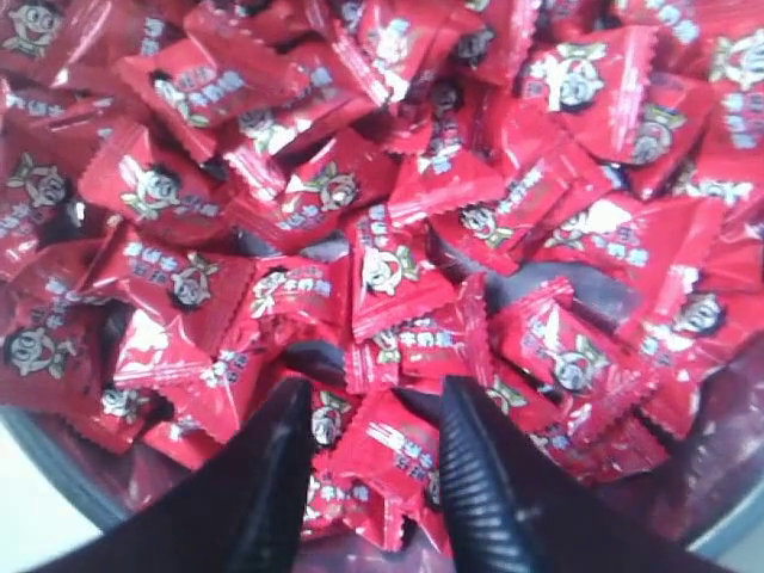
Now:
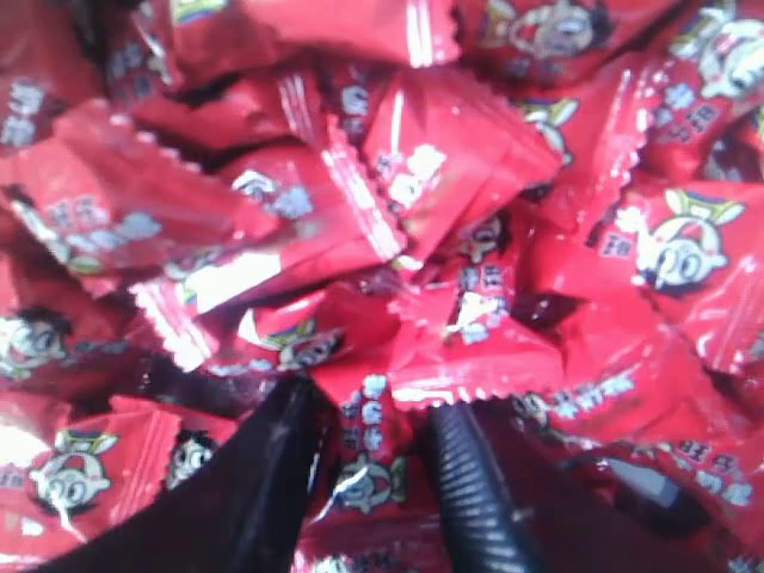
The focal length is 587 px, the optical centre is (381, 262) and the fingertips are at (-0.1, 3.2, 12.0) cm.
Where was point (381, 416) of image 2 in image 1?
[386, 229]
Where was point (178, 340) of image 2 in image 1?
[256, 182]
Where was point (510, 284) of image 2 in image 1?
[464, 133]
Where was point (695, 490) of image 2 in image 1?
[608, 259]
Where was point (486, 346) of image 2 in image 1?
[450, 175]
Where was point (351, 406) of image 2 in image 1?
[362, 223]
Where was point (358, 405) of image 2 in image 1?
[367, 223]
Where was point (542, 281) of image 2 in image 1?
[488, 131]
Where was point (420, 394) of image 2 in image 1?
[410, 214]
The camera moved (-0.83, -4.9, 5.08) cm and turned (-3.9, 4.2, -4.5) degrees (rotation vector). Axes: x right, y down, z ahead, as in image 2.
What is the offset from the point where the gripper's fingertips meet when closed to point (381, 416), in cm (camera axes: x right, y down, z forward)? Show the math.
In image 1: (386, 229)
Lens distortion: small
Corrected for the turn = (386, 229) rotated by (3.9, -4.2, 4.5) degrees = (347, 187)
Disparity in y = 187 - 416 = -229 px
Pixels from centre = 187 - 262 = -75 px
Depth = (focal length × move down - pixels from centre × move ahead) / disparity = (587 × (-4.9) - (-75) × 5.08) / (-229) = (-2876.3 - (-381)) / (-229) = -2495.3 / (-229) = 10.9 cm
Right of the camera = (x - centre x) × depth / focal length = (381 - 381) × 10.9 / 587 = 0.0 cm
Down from the camera = (y - centre y) × depth / focal length = (416 - 262) × 10.9 / 587 = 2.9 cm
From the fingertips = (right, down, depth) - fingertips = (0.0, 2.9, 10.9) - (-0.1, 3.2, 12.0) = (0.1, -0.3, -1.1) cm
Between the fingers? yes
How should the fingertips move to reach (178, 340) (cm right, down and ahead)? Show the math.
In image 1: (256, 182)
Lens distortion: small
Corrected for the turn = (256, 182) rotated by (3.9, -4.2, 4.5) degrees = (217, 127)
Disparity in y = 127 - 340 = -213 px
Pixels from centre = 127 - 262 = -135 px
Depth = (focal length × move down - pixels from centre × move ahead) / disparity = (587 × (-4.9) - (-135) × 5.08) / (-213) = (-2876.3 - (-685.8)) / (-213) = -2190.5 / (-213) = 10.3 cm
Right of the camera = (x - centre x) × depth / focal length = (178 - 381) × 10.3 / 587 = -3.6 cm
Down from the camera = (y - centre y) × depth / focal length = (340 - 262) × 10.3 / 587 = 1.4 cm
From the fingertips = (right, down, depth) - fingertips = (-3.6, 1.4, 10.3) - (-0.1, 3.2, 12.0) = (-3.5, -1.8, -1.7) cm
Between the fingers? no
